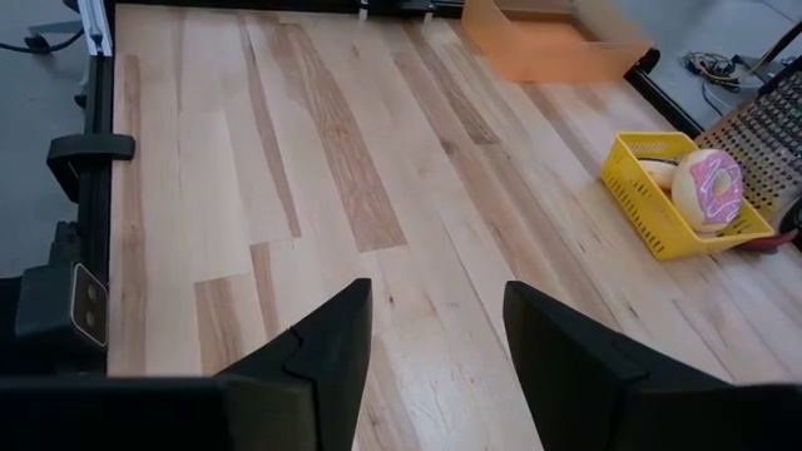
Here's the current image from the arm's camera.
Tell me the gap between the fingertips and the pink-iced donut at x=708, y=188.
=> around 0.404 m
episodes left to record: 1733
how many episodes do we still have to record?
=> 1733 episodes
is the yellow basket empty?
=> No, it's not.
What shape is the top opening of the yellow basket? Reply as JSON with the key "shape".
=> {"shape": "rectangular"}
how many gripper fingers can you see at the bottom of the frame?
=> There are two gripper fingers.
